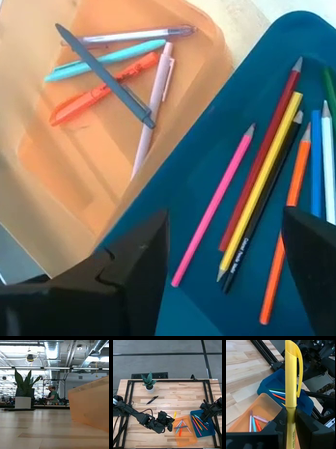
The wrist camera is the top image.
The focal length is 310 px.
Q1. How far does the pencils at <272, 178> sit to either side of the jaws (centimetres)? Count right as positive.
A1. 5.2

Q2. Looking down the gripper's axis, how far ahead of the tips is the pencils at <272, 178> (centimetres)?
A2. 13.6

